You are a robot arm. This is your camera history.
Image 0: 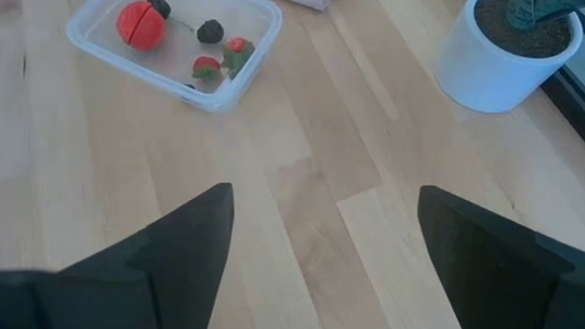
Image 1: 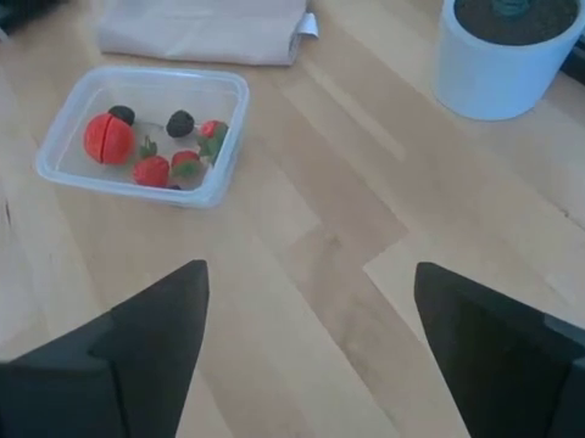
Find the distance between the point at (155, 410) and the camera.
About 7.2 cm from the camera.

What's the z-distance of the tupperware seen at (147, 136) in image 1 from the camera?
It's about 35.7 cm away.

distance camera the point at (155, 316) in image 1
Approximately 7.3 cm.

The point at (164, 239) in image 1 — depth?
The depth is 34.0 cm.

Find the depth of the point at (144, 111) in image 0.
It's 33.9 cm away.

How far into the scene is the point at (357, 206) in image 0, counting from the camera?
About 30.5 cm.

